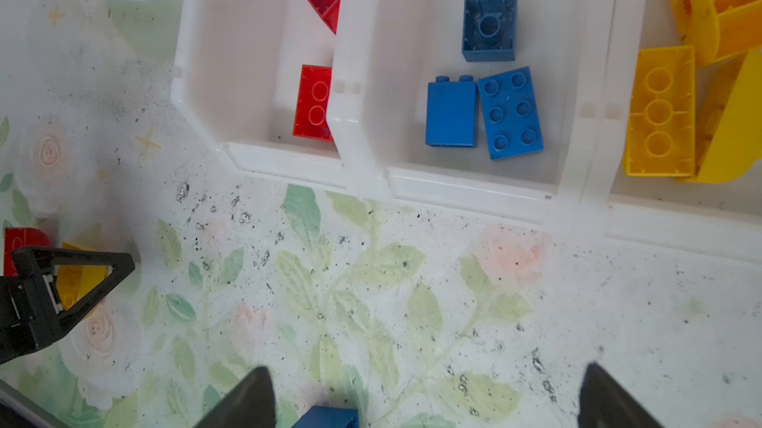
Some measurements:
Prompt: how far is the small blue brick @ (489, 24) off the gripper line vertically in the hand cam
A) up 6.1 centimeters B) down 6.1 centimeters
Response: A

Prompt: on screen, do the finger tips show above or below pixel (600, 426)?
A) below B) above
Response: B

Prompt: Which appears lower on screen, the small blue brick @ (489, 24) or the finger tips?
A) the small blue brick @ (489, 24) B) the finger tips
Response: B

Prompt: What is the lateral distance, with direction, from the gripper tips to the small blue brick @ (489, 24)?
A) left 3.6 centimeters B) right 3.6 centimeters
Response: B

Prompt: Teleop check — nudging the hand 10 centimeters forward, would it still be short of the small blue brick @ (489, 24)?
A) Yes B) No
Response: A

